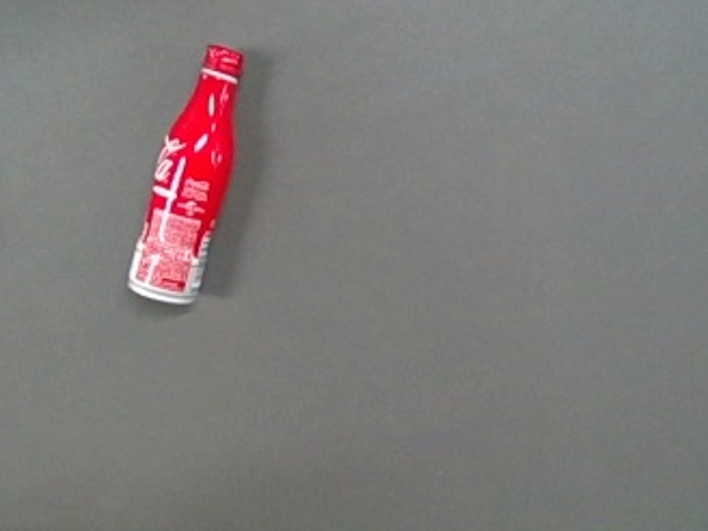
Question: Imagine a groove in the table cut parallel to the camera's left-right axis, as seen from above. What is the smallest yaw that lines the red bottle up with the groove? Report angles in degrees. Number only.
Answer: 73

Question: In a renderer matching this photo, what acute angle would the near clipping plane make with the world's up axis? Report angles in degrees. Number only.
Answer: 84

